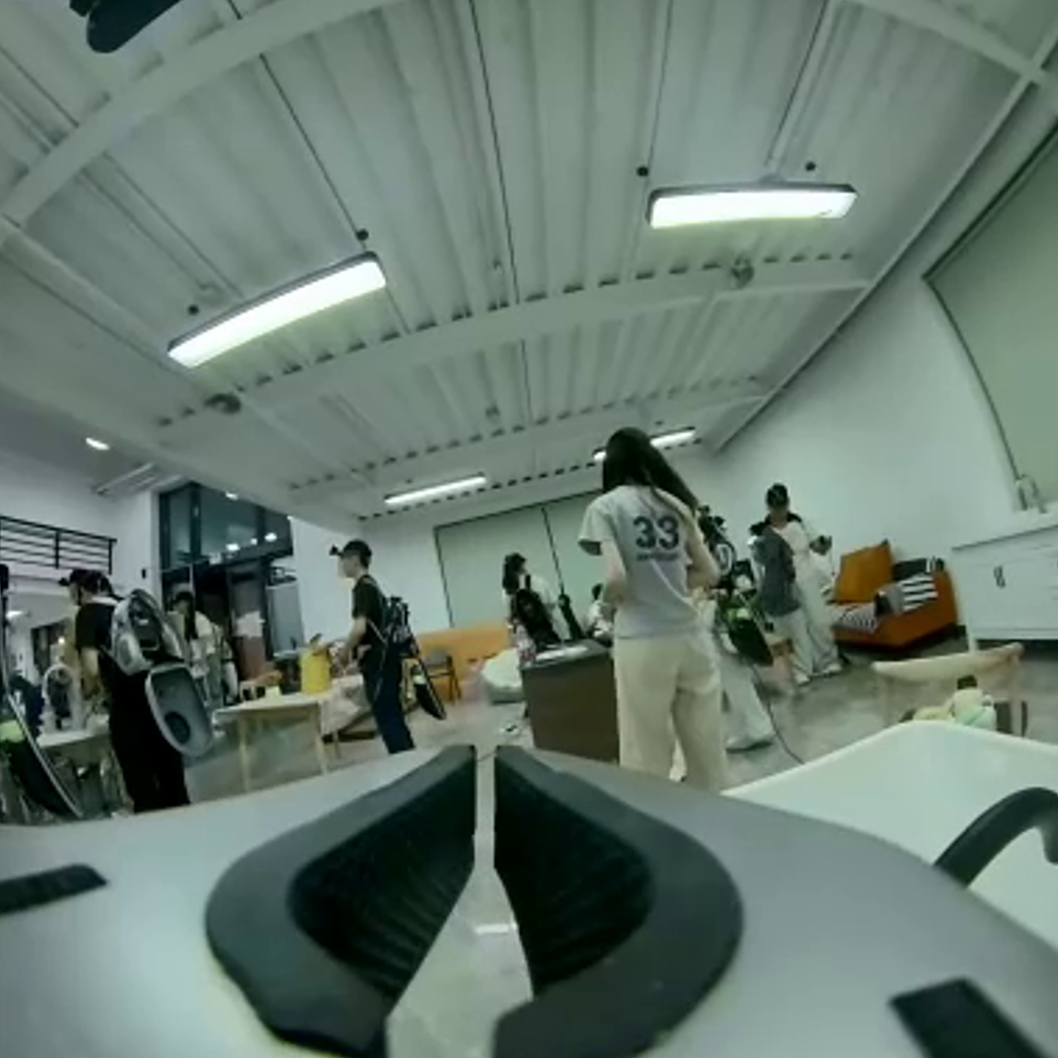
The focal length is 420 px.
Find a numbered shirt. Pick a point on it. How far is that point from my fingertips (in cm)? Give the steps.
Where the fingertips would meet: at (456, 736), depth: about 10.7 cm
Numbered shirt: at (626, 515), depth: about 126.1 cm
Ahead = object depth - fingertip depth = 126.1 - 10.7 = 115.4 cm
Right of the fingertips: about 45.2 cm
Down from the fingertips: about -12.3 cm
Distance = sqrt(ahead^2 + right^2 + down^2) = sqrt(115.4^2 + 45.2^2 + (-12.3)^2) = 124.5 cm
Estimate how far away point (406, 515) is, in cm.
510.1
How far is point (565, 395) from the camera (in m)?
3.975
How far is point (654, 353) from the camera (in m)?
3.448
